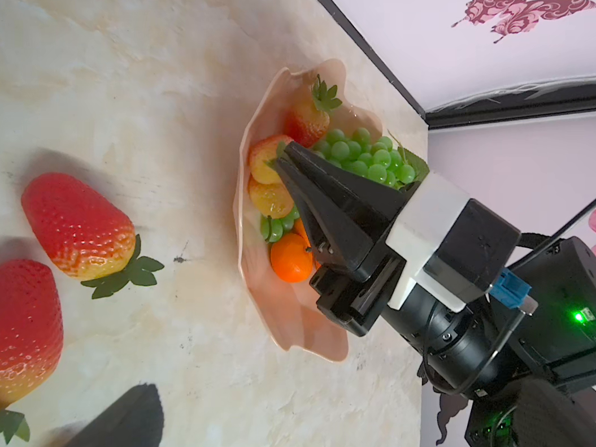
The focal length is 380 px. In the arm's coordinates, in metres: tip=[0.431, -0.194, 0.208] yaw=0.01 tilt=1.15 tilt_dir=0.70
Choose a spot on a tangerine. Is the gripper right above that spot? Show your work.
Tangerine: pixel (291, 259)
Going straight down, the gripper lands at: (31, 338)
Gap right in the image ≈ 0.189 m
Gap up in the image ≈ 0.033 m
Image right, in the arm's axes = (cos(yaw), sin(yaw)) = (cos(0.01), sin(0.01)) = (1.000, 0.010)
Image up, in the arm's axes = (-sin(yaw), cos(yaw)) = (-0.010, 1.000)
Move = gap right × image right + gap up × image up = 0.189 × (1.000, 0.010) + 0.033 × (-0.010, 1.000) = (0.189, 0.035) m
New position = tip + move = (0.431, -0.194) + (0.189, 0.035) = (0.620, -0.159) m
Distance to move = √(0.189² + 0.035²) = 0.192 m
Lined up (within 0.02 m)? 0.192 ≥ 0.02, so no
